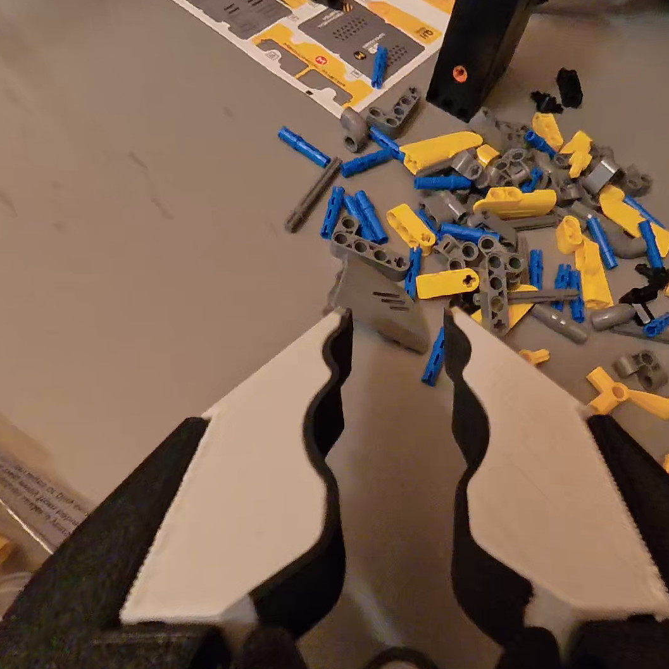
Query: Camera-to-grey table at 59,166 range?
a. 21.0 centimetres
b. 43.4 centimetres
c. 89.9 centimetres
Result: a
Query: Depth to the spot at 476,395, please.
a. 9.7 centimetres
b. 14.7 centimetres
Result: a
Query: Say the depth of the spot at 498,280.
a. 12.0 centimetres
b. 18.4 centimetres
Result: b
